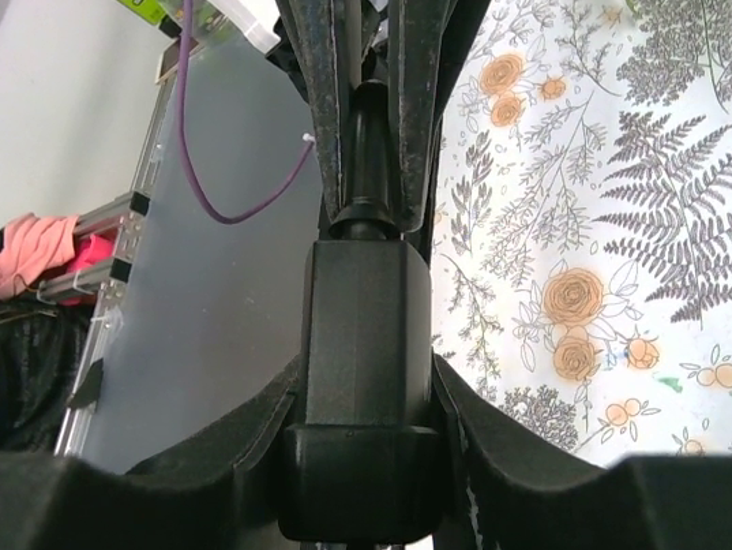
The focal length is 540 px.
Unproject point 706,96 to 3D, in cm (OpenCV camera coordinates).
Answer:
(21.8, -11.4, 34.0)

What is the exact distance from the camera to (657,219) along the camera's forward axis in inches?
13.06

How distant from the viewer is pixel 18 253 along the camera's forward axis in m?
0.905

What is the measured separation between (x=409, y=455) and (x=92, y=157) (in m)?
2.390

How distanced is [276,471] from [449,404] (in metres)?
0.035

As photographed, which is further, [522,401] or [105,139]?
[105,139]

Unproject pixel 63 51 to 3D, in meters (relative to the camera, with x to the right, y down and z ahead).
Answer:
(-1.166, -0.861, 2.094)

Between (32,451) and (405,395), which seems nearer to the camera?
(405,395)

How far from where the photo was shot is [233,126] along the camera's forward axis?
2.402 feet

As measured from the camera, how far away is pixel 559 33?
43.4cm

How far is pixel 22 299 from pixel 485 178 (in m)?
0.860

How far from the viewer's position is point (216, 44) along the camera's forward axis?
86.2 centimetres

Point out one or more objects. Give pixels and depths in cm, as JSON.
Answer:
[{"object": "black block-shaped lock", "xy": [367, 358], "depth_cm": 8.3}]

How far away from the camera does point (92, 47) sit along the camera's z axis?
2.168 metres

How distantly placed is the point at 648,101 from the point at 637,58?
0.132 ft

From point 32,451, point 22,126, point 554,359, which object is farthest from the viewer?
point 22,126

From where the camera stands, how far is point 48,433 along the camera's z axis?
2.968 ft

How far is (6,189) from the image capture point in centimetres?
194.2
